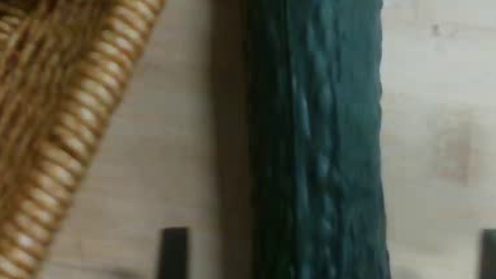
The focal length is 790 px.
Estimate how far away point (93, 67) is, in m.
0.15
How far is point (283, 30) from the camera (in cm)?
19.7
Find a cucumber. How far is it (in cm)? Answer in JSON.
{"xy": [319, 127], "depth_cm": 18.9}
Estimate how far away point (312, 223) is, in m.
0.18
